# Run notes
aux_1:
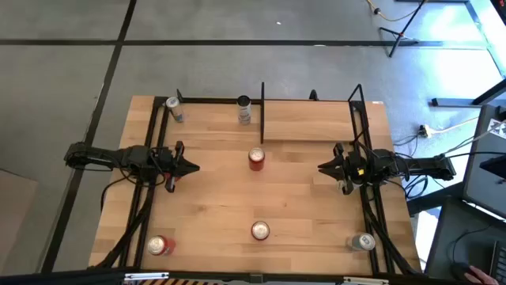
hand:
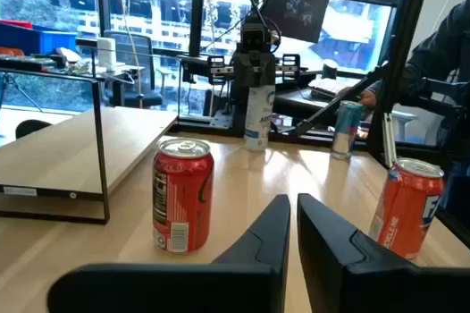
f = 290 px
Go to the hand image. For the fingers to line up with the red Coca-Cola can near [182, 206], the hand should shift 95 mm to the left.
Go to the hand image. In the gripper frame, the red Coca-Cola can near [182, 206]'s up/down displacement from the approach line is 97 mm down.
